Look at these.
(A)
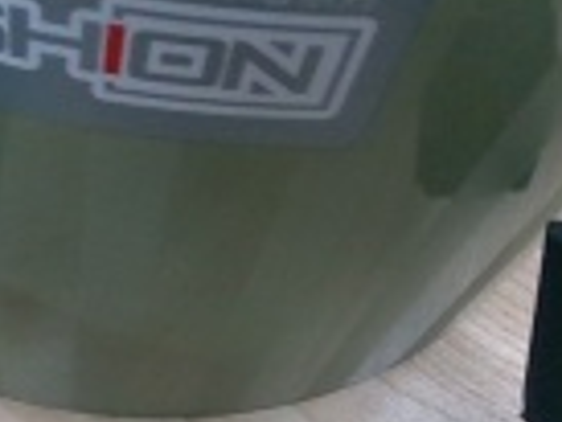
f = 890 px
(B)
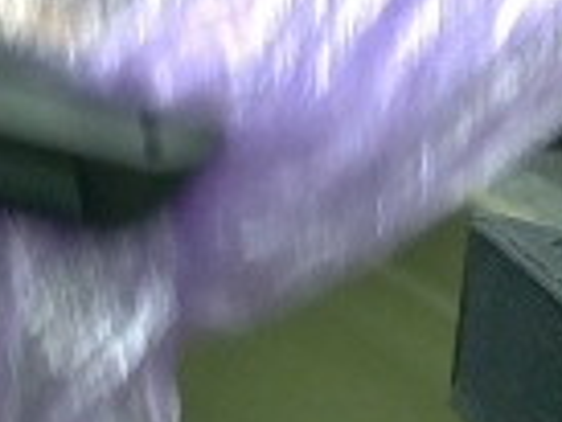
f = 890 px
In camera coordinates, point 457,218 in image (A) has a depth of 10.3 cm.
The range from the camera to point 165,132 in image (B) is 12.4 cm.
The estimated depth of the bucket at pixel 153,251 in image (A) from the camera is 9.5 cm.
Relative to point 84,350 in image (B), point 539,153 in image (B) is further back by 176.0 cm.
